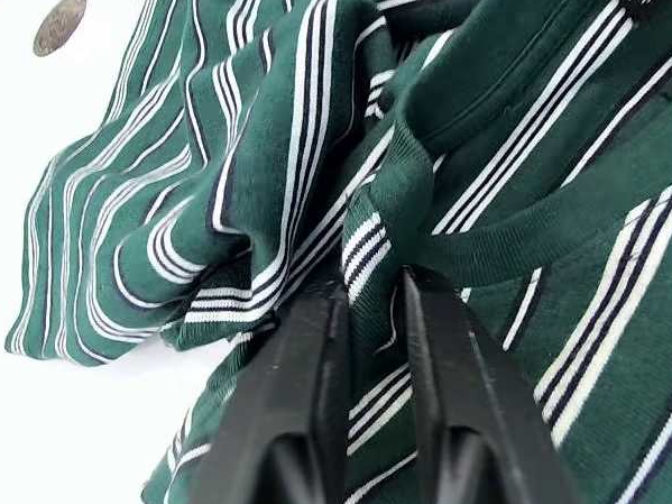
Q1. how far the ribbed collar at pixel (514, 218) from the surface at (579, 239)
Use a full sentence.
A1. The actual distance between the ribbed collar at pixel (514, 218) and the surface at (579, 239) is close to 1.7 cm.

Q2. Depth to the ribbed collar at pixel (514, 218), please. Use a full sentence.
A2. The camera sees the ribbed collar at pixel (514, 218) at a depth of 9.5 cm.

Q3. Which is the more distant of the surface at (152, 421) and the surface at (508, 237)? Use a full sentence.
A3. In this photo, of the surface at (152, 421) and the surface at (508, 237), the more distant one is the surface at (152, 421).

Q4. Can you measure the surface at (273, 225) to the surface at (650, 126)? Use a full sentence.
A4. Measured in 3D, the distance from the surface at (273, 225) to the surface at (650, 126) is 10.5 cm.

